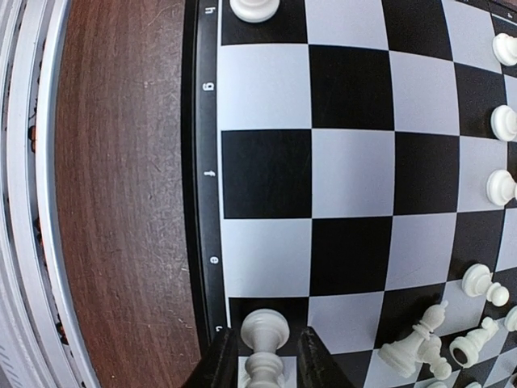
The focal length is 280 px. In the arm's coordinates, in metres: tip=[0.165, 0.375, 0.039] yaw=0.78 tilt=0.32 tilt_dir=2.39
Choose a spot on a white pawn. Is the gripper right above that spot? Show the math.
White pawn: pixel (265, 330)
Spot straight below the gripper: (266, 338)
Offset right in the picture ≈ 0.000 m
Offset up in the picture ≈ 0.003 m
Picture right, in the arm's axes = (cos(yaw), sin(yaw)) = (cos(0.78), sin(0.78)) = (0.711, 0.703)
Picture up, in the arm's axes = (-sin(yaw), cos(yaw)) = (-0.703, 0.711)
Move = offset right · picture right + offset up · picture up = 0.000 · (0.711, 0.703) + 0.003 · (-0.703, 0.711) = (-0.002, 0.002) m
Goal = tip + move = (0.165, 0.375) + (-0.002, 0.002) = (0.163, 0.377) m
Length of the move = √((-0.002)² + 0.002²) = 0.003 m
Lined up (within 0.02 m)? 0.003 < 0.02, so yes
